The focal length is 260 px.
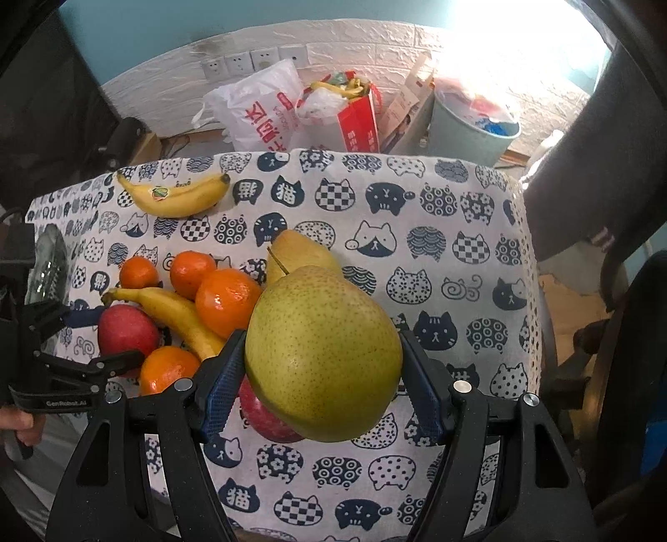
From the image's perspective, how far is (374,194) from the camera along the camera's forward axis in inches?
9.66

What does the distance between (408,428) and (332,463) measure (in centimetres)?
7.3

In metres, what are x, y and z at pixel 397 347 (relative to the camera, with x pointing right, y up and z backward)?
(0.029, -0.030, -0.092)

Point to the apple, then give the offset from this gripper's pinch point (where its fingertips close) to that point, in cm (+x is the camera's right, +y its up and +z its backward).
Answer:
(125,329), offset (-17.6, -1.7, -4.5)

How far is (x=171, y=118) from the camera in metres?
0.750

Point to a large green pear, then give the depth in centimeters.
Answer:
[321,350], 8.1 centimeters

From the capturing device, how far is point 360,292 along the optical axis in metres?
0.098

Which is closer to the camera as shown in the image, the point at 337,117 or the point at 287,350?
the point at 287,350

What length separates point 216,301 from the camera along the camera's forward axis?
0.190 m

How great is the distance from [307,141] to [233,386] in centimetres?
76.4

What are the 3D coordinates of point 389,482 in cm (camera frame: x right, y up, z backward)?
(5.9, -18.7, -16.3)

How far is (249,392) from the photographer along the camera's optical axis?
0.518ft

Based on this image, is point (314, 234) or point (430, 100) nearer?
point (314, 234)

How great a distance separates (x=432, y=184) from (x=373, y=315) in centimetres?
20.5

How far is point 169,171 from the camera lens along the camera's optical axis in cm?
29.0

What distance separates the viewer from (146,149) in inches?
30.44

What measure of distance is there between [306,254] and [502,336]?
190 millimetres

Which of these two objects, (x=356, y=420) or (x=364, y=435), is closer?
(x=356, y=420)

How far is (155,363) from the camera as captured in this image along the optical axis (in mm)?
168

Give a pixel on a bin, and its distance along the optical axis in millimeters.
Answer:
(469, 129), 433 millimeters
